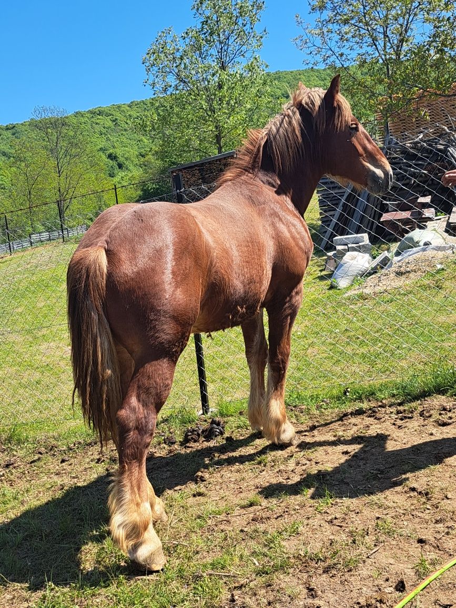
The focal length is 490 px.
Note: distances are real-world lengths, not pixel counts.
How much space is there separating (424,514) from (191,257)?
1883 millimetres

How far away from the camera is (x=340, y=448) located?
3586mm

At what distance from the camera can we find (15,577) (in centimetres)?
271

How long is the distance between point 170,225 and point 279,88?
134 ft

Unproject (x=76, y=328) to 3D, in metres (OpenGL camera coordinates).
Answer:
(-0.83, -0.14, -2.66)

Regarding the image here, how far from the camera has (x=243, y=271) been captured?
124 inches

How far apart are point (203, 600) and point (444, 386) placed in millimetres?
2838

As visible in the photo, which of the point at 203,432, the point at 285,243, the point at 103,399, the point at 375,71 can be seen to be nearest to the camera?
the point at 103,399

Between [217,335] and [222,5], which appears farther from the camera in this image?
[222,5]

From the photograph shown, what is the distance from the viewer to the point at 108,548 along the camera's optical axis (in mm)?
2848

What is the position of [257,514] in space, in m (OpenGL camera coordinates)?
(0.18, -1.28, -2.95)

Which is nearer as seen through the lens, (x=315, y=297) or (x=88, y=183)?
(x=315, y=297)

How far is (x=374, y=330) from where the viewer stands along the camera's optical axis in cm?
625

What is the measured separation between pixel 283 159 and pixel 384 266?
553 cm

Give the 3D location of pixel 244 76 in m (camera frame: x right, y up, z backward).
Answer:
(1.09, 14.70, -31.34)

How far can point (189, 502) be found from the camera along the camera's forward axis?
3.28 metres

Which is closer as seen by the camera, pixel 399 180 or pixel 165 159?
pixel 399 180

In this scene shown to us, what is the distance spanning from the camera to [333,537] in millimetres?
2572

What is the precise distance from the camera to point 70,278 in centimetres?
268

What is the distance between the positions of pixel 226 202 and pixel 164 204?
723 mm

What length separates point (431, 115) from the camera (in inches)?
655

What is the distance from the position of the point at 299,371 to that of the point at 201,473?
217cm

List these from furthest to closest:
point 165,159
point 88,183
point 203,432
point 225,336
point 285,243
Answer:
point 88,183
point 165,159
point 225,336
point 203,432
point 285,243
